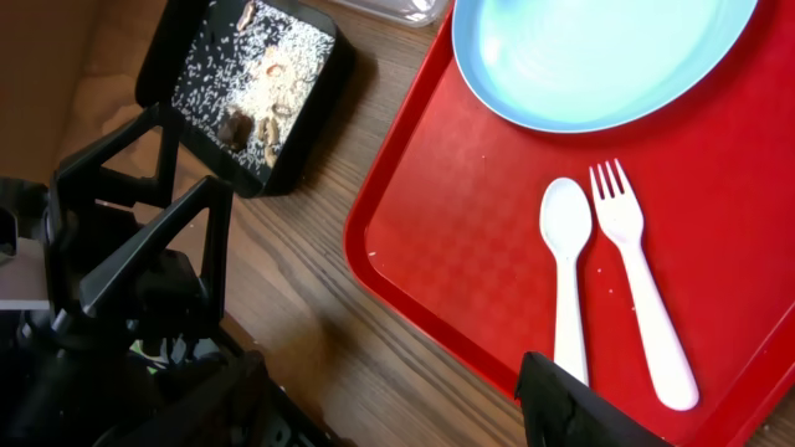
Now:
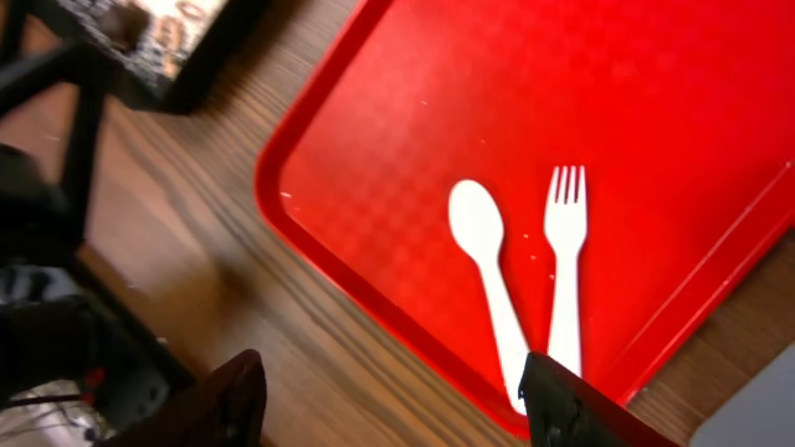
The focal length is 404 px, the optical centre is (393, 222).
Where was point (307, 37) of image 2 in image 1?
[374, 115]
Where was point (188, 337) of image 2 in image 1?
[303, 385]
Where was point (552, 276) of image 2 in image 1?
[634, 308]
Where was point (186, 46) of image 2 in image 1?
[280, 138]
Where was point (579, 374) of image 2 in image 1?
[682, 411]
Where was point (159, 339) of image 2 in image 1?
[280, 388]
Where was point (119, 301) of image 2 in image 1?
[248, 356]
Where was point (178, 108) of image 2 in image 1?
[280, 191]
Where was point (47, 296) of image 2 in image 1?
[196, 354]
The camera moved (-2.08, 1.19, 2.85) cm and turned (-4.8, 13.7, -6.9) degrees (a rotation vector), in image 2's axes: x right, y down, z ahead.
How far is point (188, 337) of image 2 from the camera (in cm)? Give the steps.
Match in image 1: (303, 385)
Lens distortion: small
With the camera's turn undone = (303, 385) rotated by (4.8, -13.7, 6.9) degrees = (180, 341)
Shift in x = 180 - 188 = -8 px, too small to triangulate
Depth by eye ≈ 34.0 cm
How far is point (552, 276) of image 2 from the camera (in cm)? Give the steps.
Match in image 1: (634, 308)
Lens distortion: small
With the camera's turn undone = (634, 308) rotated by (4.8, -13.7, 6.9) degrees = (507, 286)
Shift in x = 507 - 552 = -45 px
Pixels from centre = 507 - 393 = 114 px
Depth = (focal length × move right - pixels from centre × move ahead) / shift = (404 × (-2.08) - 114 × 2.85) / (-45) = (-840.32 - 324.9) / (-45) = -1165.22 / (-45) = 25.9 cm
